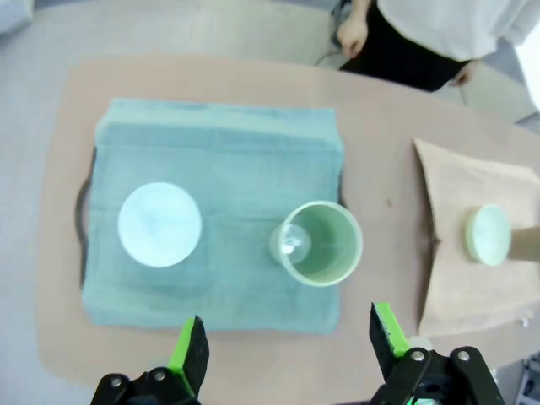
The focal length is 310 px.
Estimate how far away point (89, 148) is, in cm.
42.6
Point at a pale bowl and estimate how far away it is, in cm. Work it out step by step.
Location: (159, 224)
Opposite edges: (159, 182), (159, 267)
Apparent span = 267 − 182 = 85 px
Actual span ≈ 12.4 cm
Depth = focal length × actual span ÷ apparent span = 310 × 12.4 ÷ 85 = 45.2 cm
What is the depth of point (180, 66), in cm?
48.3
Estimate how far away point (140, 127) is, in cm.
43.7
